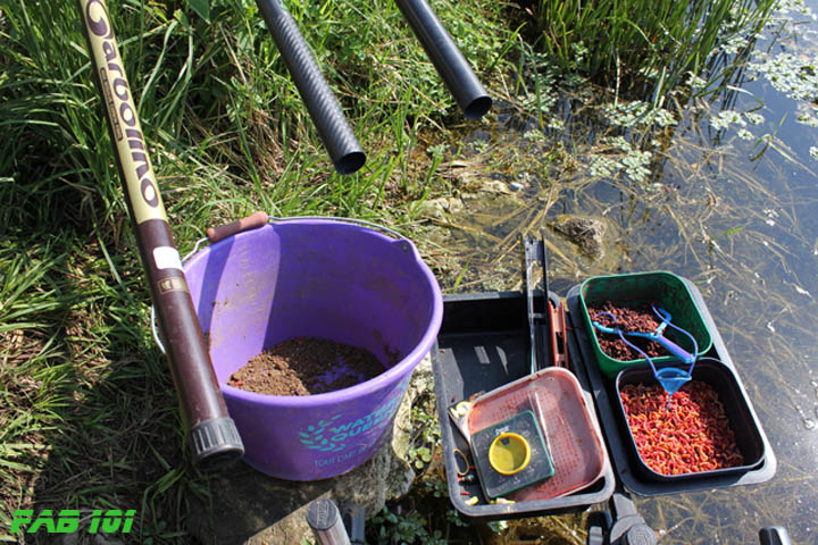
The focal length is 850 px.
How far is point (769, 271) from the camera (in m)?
1.36
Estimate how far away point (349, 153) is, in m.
0.72
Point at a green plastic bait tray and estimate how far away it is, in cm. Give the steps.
Location: (644, 296)
Opposite edges: (579, 300), (706, 325)
Apparent span = √((706 - 579)² + (325 - 300)²) = 129 px
True span ≈ 17.9 cm
Distance from the camera = focal length · true span / apparent span = 850 · 17.9 / 129 = 117.9 cm
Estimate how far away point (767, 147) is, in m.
1.58
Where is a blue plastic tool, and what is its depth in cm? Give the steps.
Location: (665, 372)
Opposite edges: (600, 312), (690, 376)
Apparent span = √((690 - 600)² + (376 - 312)²) = 110 px
True span ≈ 14.2 cm
Distance from the camera = focal length · true span / apparent span = 850 · 14.2 / 110 = 109.7 cm
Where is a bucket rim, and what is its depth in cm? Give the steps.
Location: (372, 382)
Opposite edges: (151, 309), (440, 323)
Apparent span = √((440 - 151)² + (323 - 309)²) = 289 px
True span ≈ 29.2 cm
Distance from the camera = focal length · true span / apparent span = 850 · 29.2 / 289 = 85.9 cm
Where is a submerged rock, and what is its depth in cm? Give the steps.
Location: (583, 233)
Opposite edges: (558, 217), (603, 246)
Apparent span = √((603 - 558)² + (246 - 217)²) = 54 px
True span ≈ 8.9 cm
Distance from the camera = focal length · true span / apparent span = 850 · 8.9 / 54 = 140.1 cm
